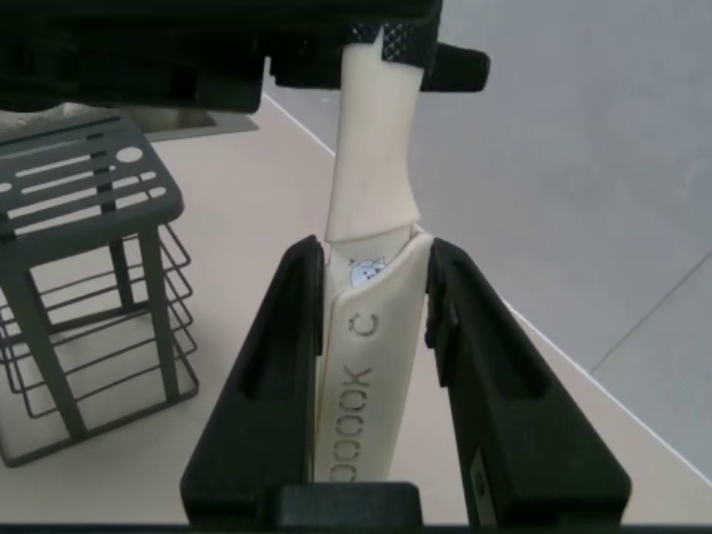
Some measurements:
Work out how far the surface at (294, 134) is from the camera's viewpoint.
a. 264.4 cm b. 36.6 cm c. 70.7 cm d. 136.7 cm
c. 70.7 cm

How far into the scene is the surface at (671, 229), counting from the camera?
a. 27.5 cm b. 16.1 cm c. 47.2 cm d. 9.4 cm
c. 47.2 cm

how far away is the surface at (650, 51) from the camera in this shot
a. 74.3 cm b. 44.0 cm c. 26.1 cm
b. 44.0 cm

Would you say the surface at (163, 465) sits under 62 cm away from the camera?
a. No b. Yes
b. Yes

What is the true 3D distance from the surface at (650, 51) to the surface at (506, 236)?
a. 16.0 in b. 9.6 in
b. 9.6 in

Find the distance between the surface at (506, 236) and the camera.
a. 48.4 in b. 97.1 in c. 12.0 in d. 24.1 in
d. 24.1 in

